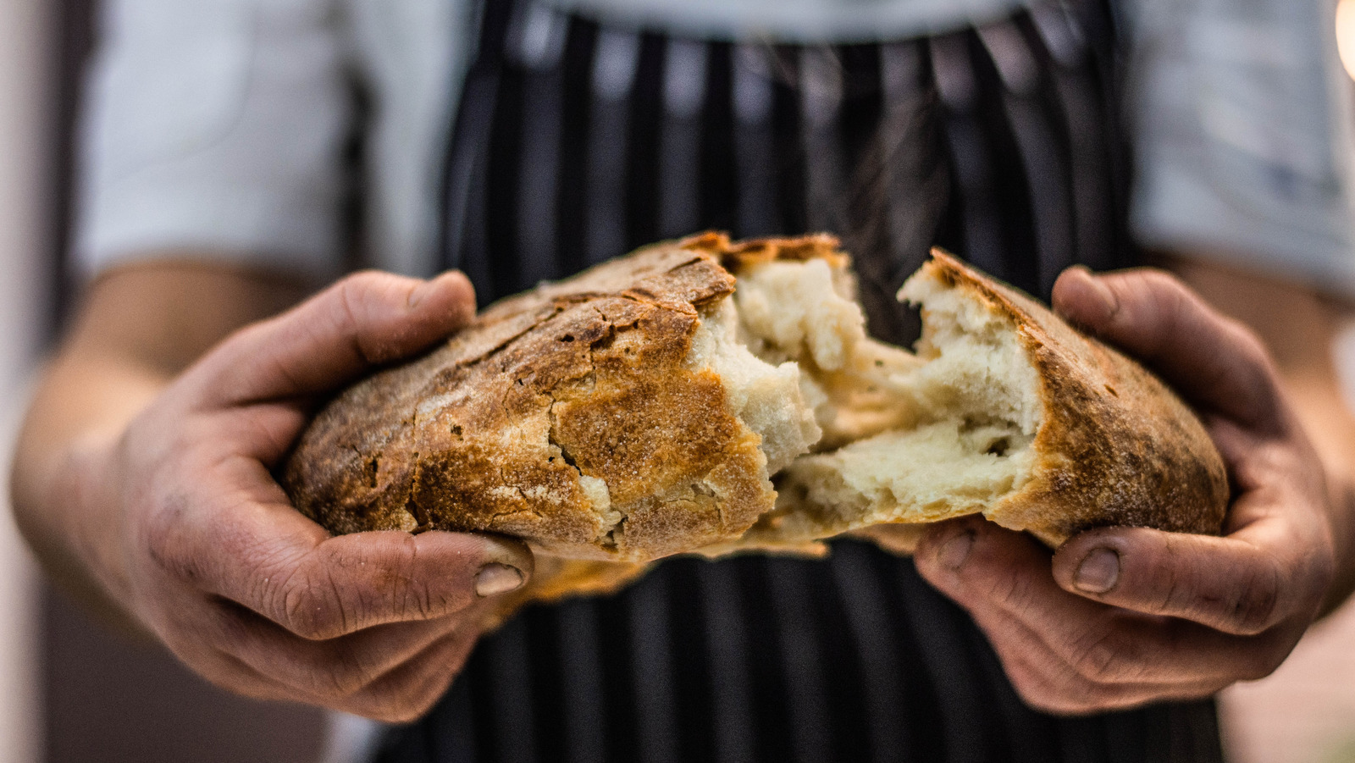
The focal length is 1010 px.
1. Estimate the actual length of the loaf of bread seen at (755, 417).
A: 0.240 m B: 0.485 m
A: 0.240 m
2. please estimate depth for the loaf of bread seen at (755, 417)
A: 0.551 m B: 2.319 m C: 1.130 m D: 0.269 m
D: 0.269 m
